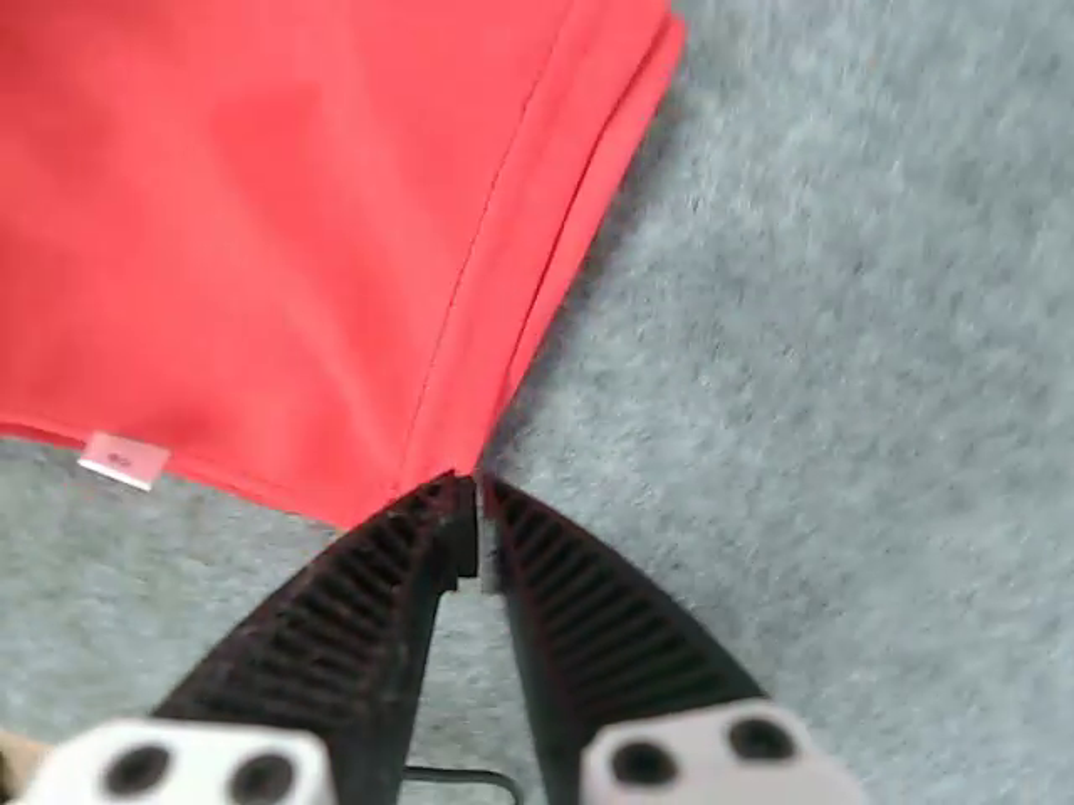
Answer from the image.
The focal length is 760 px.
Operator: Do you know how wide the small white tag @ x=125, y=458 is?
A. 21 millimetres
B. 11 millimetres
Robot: B
